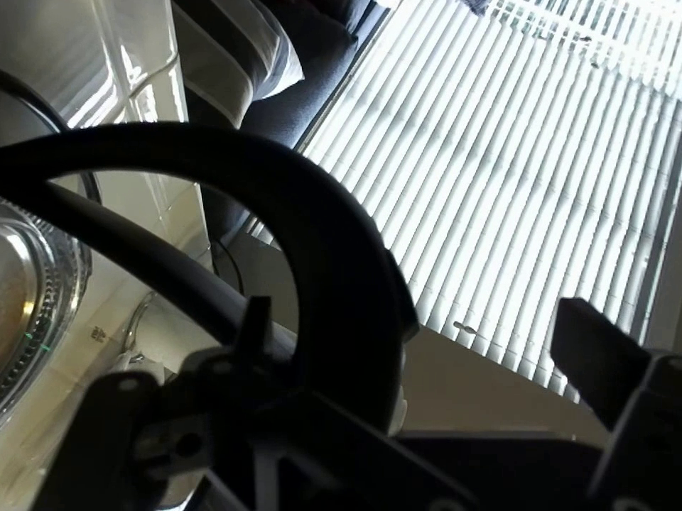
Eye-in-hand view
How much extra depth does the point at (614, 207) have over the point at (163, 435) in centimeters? 152
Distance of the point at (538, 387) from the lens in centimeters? 137
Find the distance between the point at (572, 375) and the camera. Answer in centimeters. 15
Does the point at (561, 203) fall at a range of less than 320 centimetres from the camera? Yes.
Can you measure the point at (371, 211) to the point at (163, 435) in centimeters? 144
